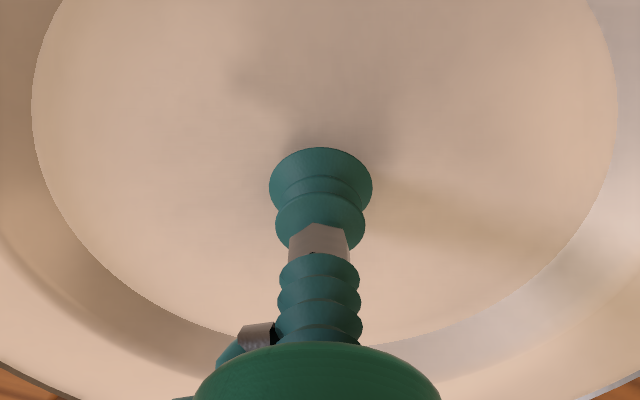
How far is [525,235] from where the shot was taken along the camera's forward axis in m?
0.135

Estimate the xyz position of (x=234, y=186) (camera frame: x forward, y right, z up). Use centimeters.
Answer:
(12.5, -2.1, 0.3)

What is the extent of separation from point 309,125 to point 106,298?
8.0 centimetres

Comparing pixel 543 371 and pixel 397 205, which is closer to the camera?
pixel 397 205

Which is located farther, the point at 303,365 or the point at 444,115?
the point at 444,115

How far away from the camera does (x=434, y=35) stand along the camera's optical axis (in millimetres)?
100

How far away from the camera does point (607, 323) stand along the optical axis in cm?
14.2

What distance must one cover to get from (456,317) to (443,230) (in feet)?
0.123

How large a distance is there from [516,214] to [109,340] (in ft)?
0.387

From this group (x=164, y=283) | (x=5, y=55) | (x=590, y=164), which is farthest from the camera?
(x=164, y=283)

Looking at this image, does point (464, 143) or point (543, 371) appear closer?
point (464, 143)

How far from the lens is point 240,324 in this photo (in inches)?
6.36

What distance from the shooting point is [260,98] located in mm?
110

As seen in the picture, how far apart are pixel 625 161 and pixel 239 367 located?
0.317ft

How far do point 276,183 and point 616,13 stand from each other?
7.6 centimetres

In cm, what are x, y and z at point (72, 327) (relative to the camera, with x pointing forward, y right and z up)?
(14.6, -6.9, -3.6)

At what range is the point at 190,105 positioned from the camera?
4.36 inches

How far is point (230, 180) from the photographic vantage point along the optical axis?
0.124m

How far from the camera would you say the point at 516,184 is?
0.124 m

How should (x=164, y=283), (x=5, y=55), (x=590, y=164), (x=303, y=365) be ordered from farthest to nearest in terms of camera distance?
(x=164, y=283), (x=590, y=164), (x=5, y=55), (x=303, y=365)

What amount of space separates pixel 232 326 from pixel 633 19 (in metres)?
0.130

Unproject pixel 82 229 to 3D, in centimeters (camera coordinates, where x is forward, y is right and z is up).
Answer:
(13.5, -6.1, -0.8)

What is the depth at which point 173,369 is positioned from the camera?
0.161 metres
